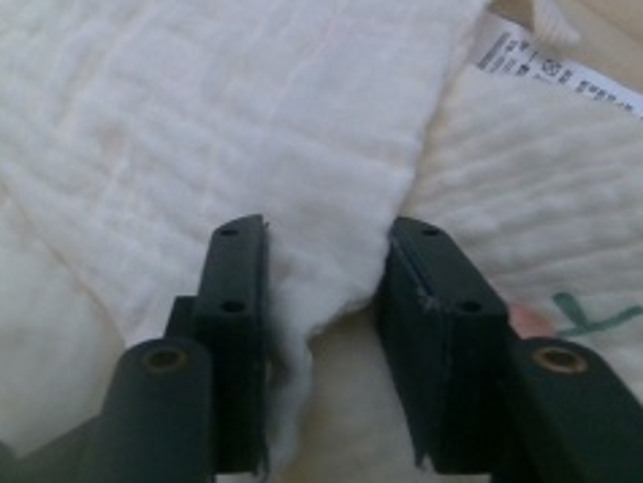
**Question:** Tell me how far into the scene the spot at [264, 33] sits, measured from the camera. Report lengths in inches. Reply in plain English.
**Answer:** The spot at [264, 33] is at a depth of 4.0 in.

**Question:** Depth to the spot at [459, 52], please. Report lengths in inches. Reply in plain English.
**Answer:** From the lens, the spot at [459, 52] is about 3.9 in away.

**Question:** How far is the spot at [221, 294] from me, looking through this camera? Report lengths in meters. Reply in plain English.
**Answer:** The range from the camera to the spot at [221, 294] is 0.072 m.

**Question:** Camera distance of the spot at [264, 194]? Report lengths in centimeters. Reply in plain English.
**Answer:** From where the picture was taken, the spot at [264, 194] is about 9.1 cm away.

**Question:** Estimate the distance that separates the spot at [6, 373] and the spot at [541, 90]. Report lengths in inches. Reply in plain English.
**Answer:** The actual distance between the spot at [6, 373] and the spot at [541, 90] is close to 3.8 in.

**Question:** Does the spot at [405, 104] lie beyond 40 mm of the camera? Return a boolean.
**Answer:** true

